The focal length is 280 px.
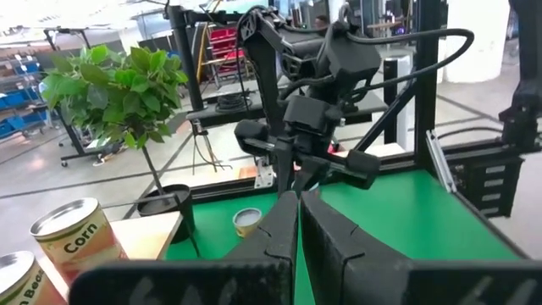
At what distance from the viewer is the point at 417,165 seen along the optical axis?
2.307ft

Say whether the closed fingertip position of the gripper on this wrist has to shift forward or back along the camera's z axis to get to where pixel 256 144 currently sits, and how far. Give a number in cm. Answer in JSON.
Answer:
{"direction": "forward", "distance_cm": 26.3}

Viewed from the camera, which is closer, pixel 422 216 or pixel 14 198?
pixel 422 216

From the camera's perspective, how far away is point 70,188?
10.306ft

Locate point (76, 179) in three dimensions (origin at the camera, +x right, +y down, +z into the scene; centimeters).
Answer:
(-244.4, 29.9, 337.5)

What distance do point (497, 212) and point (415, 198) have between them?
326 millimetres

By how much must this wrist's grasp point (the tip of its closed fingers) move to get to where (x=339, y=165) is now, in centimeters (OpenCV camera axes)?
(7.1, -0.6, 23.2)

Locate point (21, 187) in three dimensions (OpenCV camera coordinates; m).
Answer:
(-3.177, 0.411, 3.426)

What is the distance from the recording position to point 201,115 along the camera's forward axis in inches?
43.87

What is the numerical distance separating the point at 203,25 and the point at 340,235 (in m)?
1.239

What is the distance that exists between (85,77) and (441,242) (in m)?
0.634

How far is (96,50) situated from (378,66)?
414 millimetres

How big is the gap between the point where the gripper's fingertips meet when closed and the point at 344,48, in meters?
0.256

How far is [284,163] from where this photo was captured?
1.117 ft

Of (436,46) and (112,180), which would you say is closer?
(436,46)

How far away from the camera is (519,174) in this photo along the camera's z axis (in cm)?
69.3

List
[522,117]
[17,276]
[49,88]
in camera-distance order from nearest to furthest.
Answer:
[17,276]
[49,88]
[522,117]

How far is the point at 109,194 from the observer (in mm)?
2811

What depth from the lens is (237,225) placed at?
23.03 inches

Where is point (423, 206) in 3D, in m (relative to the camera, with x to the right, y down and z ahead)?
(0.317, 0.108, 0.575)

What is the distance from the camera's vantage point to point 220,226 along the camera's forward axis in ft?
2.106

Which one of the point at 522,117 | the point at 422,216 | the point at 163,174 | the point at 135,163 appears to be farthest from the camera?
the point at 135,163

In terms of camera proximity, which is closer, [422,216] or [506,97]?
[422,216]

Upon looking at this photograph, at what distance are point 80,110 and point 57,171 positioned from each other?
14.032ft

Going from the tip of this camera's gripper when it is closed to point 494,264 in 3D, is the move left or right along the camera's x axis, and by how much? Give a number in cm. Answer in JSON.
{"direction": "right", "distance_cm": 1.9}

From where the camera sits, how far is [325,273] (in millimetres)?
70

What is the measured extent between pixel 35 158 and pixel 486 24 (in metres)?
6.917
